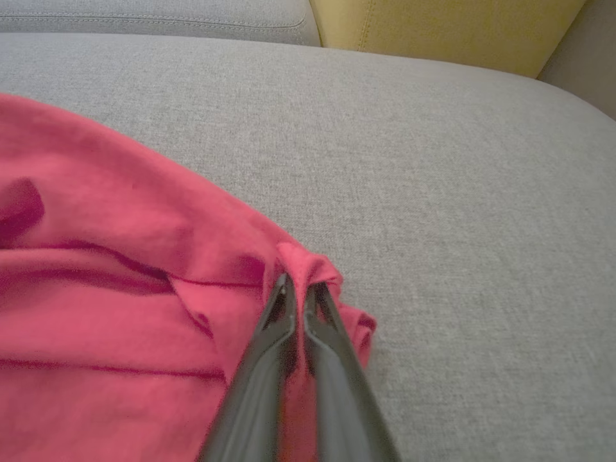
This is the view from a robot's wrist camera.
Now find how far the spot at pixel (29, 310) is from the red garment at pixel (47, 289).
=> 0.8 centimeters
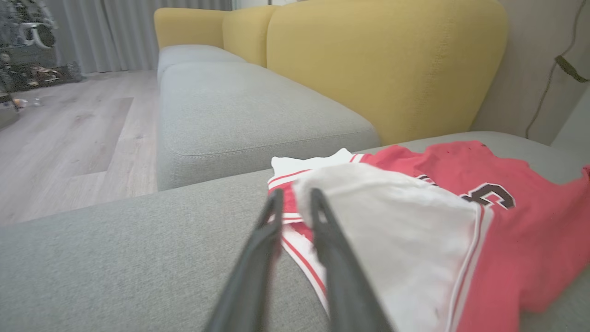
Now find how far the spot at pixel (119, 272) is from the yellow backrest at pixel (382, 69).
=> 71.6 centimeters
